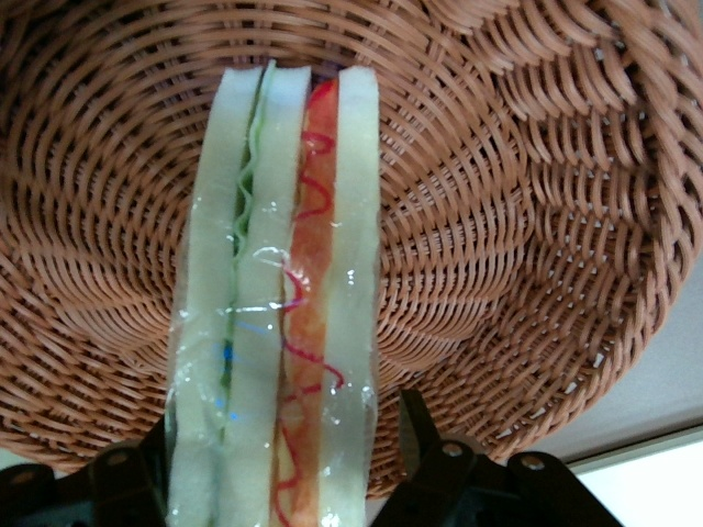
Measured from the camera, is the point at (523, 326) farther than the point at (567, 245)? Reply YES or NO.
YES
